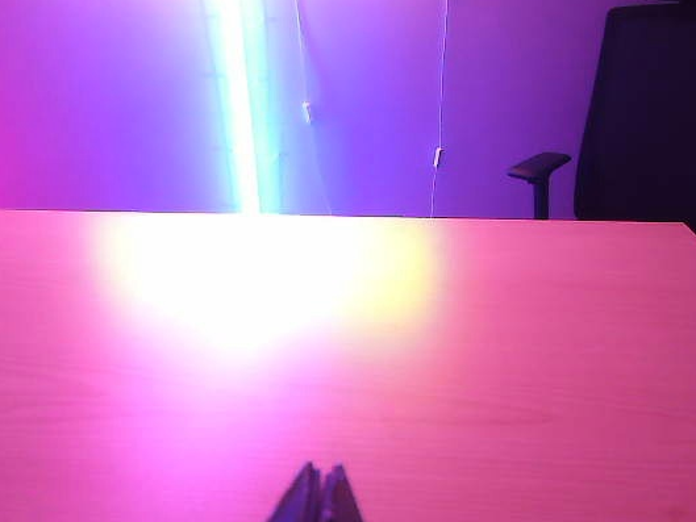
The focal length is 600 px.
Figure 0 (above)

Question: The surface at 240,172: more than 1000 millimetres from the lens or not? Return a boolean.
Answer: true

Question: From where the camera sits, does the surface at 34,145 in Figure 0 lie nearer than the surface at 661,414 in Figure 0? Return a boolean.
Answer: false

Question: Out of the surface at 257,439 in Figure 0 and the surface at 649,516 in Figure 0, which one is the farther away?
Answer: the surface at 257,439 in Figure 0

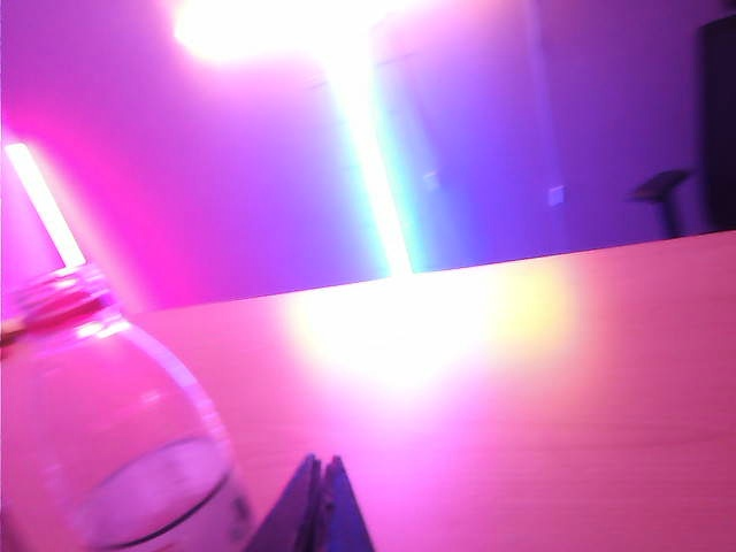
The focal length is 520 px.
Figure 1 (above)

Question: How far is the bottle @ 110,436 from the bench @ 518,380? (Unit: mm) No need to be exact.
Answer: about 339 millimetres

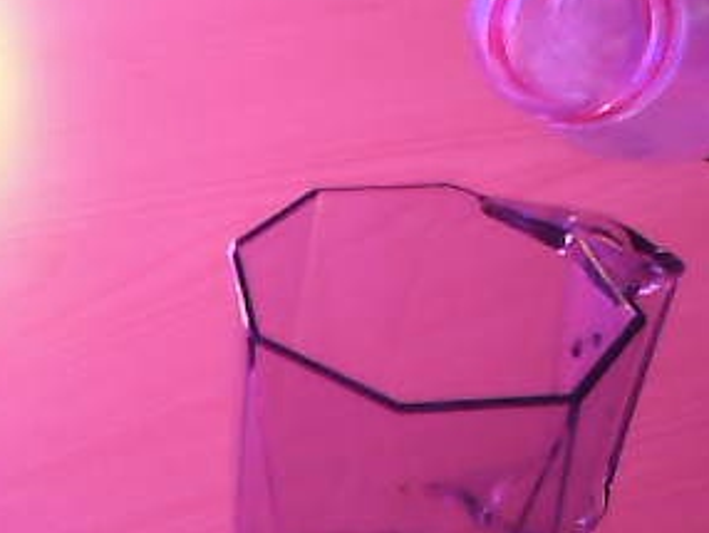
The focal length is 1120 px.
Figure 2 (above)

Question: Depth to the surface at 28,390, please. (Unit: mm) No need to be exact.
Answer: about 342 millimetres

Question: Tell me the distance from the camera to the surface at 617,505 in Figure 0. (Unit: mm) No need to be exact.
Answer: about 312 millimetres

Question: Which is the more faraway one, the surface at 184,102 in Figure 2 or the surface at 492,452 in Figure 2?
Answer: the surface at 184,102 in Figure 2

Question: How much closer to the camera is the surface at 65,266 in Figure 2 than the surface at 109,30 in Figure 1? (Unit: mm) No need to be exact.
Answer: 1634 millimetres

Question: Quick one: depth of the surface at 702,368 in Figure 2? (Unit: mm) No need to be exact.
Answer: about 386 millimetres

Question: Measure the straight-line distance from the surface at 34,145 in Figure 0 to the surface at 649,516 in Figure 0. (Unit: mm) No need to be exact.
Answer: about 2213 millimetres

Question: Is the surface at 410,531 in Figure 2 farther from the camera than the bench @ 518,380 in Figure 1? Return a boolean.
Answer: false

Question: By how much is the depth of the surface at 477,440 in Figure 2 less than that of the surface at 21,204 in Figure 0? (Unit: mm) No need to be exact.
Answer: 1997 millimetres

